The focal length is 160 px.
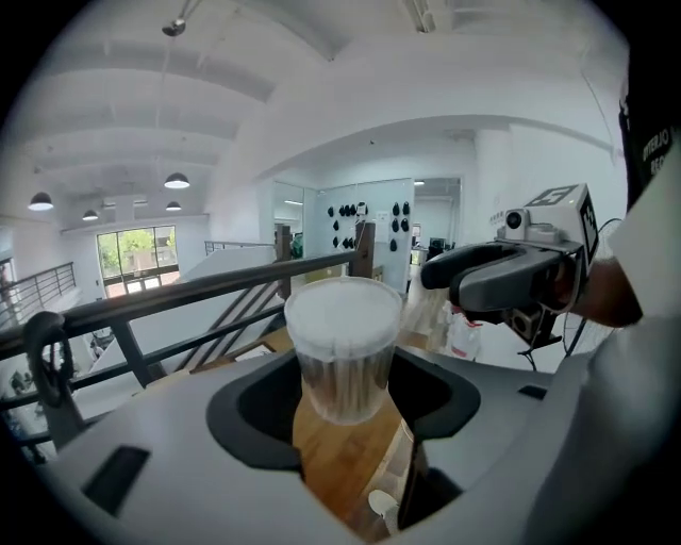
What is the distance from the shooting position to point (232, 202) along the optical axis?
3.320 m

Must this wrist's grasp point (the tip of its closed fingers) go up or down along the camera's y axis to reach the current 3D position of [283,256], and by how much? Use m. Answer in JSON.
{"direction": "up", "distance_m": 0.281}

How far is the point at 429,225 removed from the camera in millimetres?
6007

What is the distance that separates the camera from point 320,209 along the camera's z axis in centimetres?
409.3

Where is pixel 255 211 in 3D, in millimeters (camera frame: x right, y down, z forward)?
(-1713, -1182, 2851)

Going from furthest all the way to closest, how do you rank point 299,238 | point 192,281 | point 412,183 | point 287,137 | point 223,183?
point 299,238 > point 223,183 > point 412,183 > point 287,137 > point 192,281

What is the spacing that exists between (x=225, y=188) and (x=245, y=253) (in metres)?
2.844

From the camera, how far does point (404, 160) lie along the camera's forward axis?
273.0 centimetres

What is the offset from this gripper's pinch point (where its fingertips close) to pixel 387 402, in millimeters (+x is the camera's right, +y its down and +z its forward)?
(119, 319, 262)

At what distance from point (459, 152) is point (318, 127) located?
255.7cm

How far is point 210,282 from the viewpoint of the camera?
49.4cm

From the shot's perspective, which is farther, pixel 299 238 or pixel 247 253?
pixel 299 238

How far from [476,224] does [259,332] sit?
391.6 cm

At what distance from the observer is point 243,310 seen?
6.222 feet

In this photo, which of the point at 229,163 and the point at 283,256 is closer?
the point at 283,256

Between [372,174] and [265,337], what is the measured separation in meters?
3.621

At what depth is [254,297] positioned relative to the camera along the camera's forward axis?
2029 mm

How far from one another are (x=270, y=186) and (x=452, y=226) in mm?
6300

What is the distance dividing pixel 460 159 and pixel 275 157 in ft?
10.293

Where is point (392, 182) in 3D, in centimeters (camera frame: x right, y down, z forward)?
(101.5, -183.3, 301.2)

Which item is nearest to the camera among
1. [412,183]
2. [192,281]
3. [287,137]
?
[192,281]

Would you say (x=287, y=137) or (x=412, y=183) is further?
(x=412, y=183)

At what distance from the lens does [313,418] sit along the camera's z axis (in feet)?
1.080

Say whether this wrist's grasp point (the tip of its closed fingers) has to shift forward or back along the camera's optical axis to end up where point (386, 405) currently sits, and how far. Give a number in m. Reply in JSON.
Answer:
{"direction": "forward", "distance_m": 0.256}

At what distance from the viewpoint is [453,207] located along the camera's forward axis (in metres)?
5.280

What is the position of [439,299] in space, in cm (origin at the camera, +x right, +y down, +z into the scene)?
(195.6, 57.5, 294.3)

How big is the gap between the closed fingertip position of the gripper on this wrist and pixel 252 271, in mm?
666
